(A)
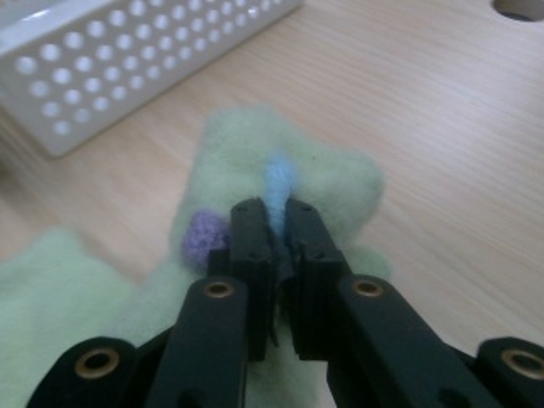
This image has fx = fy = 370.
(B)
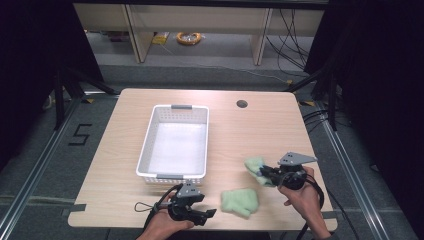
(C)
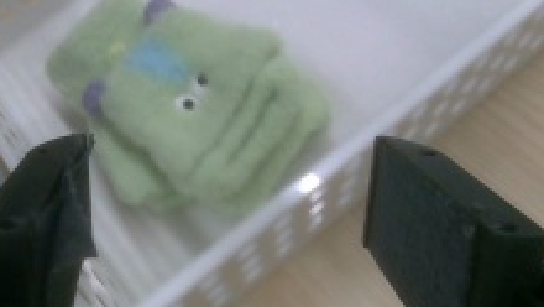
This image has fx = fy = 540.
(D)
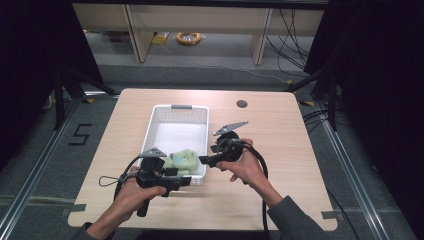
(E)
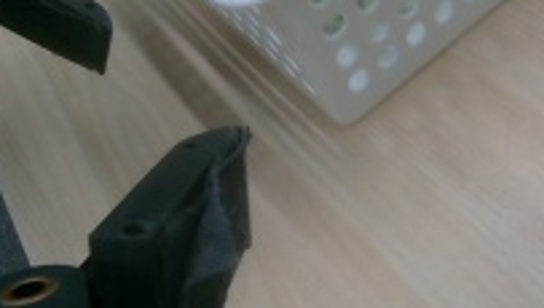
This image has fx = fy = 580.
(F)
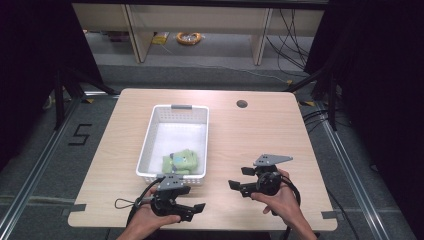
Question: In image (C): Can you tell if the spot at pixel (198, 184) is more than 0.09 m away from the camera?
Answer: Yes.

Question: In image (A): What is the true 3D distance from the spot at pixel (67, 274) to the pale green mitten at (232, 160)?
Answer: 0.124 m.

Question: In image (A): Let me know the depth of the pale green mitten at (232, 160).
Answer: 0.097 m.

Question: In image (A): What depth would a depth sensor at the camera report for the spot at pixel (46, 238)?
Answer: 0.182 m.

